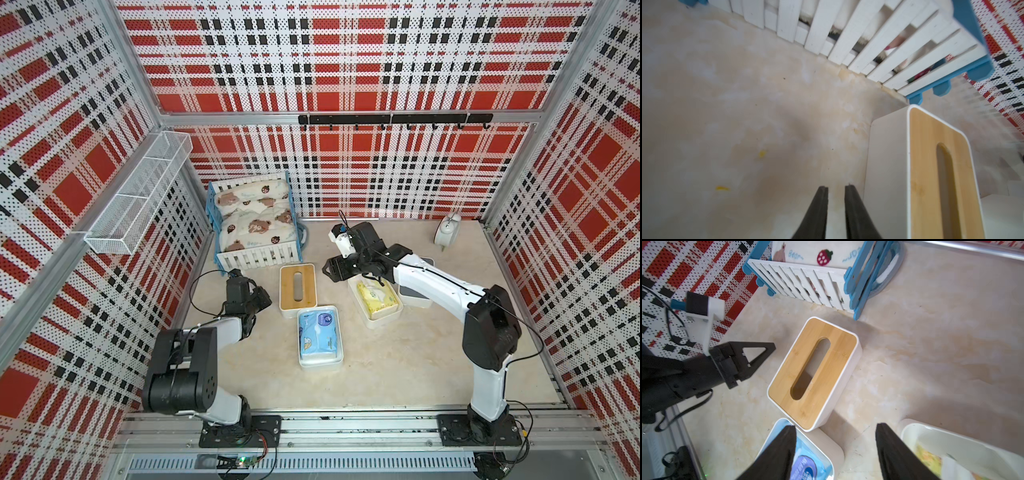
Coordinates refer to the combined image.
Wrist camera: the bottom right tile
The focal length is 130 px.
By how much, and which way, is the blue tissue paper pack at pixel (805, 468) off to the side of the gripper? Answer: 1.7 inches left.
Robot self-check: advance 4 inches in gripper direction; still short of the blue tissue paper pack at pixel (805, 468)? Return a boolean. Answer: False
